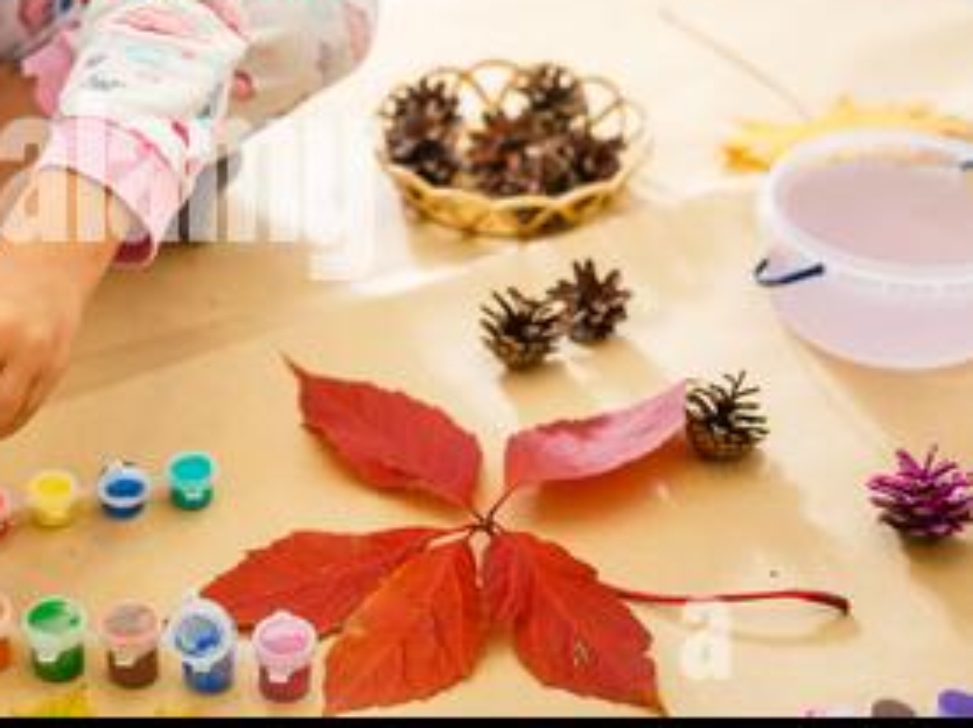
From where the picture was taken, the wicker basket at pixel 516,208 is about 184 cm away.
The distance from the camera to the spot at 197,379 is 176 cm.
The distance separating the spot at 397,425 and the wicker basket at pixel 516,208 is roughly 21 cm.
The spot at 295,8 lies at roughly 182 cm from the camera.
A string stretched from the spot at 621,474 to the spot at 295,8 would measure 34 cm.
